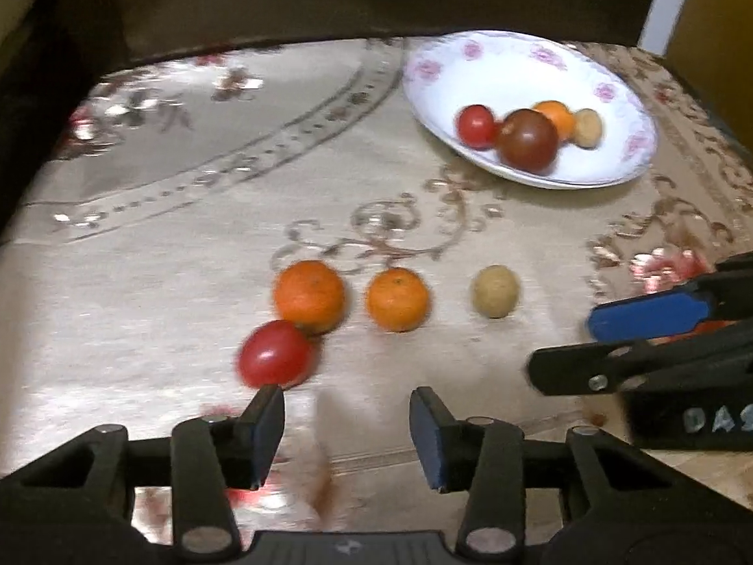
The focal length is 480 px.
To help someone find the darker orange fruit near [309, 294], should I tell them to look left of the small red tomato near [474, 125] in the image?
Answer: Yes.
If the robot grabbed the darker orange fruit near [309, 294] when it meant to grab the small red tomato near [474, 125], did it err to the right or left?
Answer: Left.
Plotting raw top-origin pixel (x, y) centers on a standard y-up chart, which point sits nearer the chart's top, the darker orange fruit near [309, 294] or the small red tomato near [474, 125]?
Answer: The darker orange fruit.
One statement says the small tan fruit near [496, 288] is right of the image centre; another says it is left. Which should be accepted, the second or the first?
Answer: The first.
